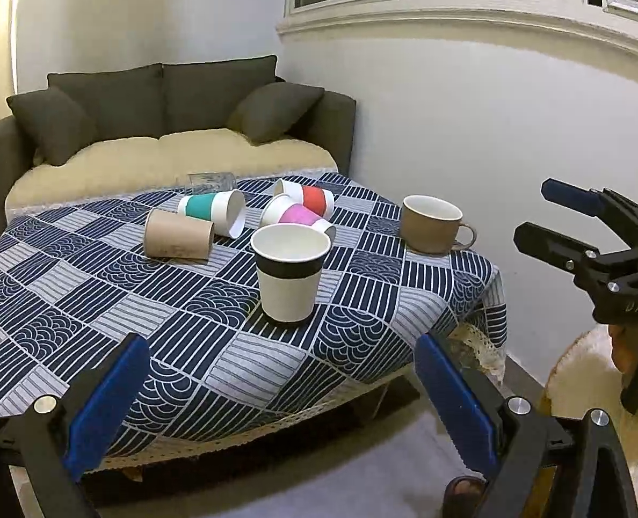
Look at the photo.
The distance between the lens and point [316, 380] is 342 mm.
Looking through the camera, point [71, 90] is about 937 mm away.
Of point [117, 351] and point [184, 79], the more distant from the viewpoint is point [184, 79].
